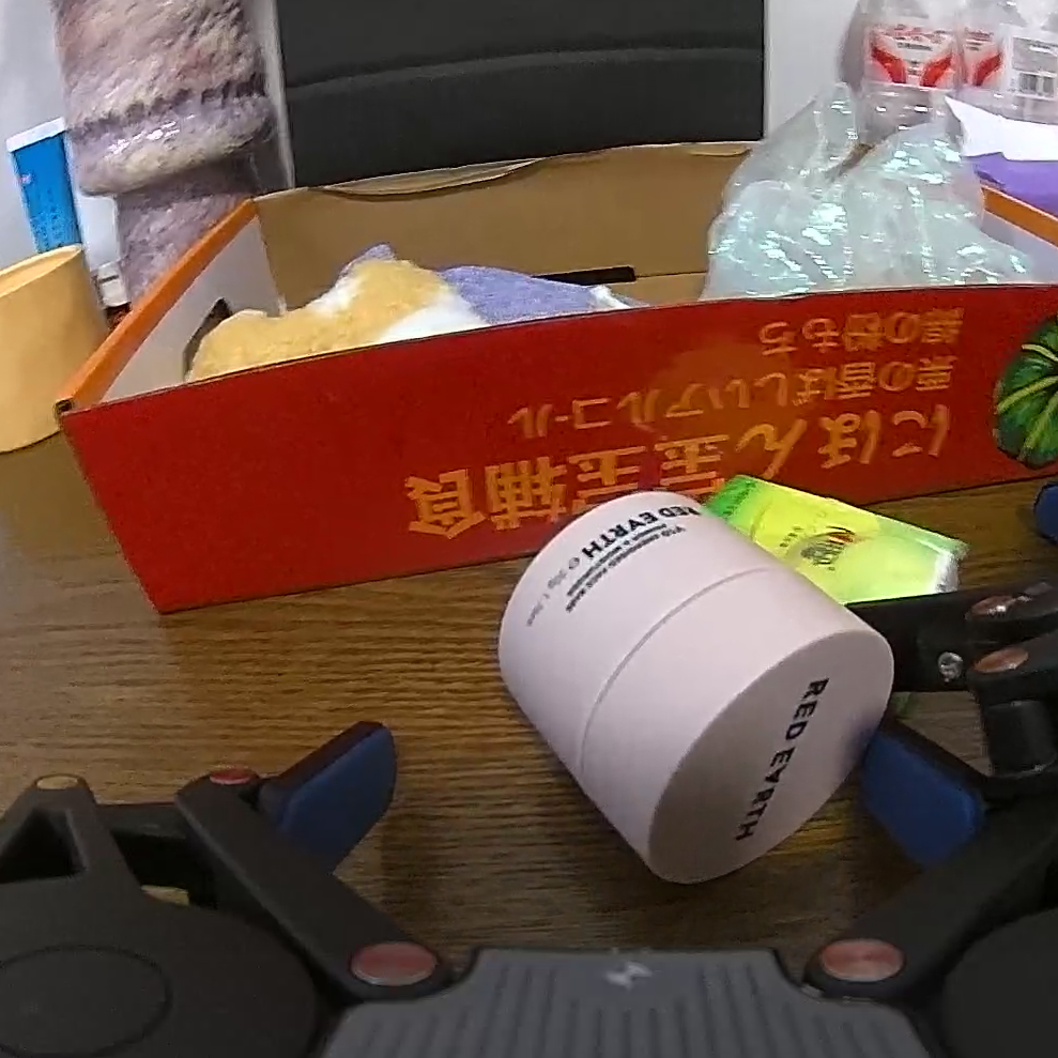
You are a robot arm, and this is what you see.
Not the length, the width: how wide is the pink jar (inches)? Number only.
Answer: 2.7
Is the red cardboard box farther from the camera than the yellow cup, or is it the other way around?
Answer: yellow cup
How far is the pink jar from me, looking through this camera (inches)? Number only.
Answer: 4.6
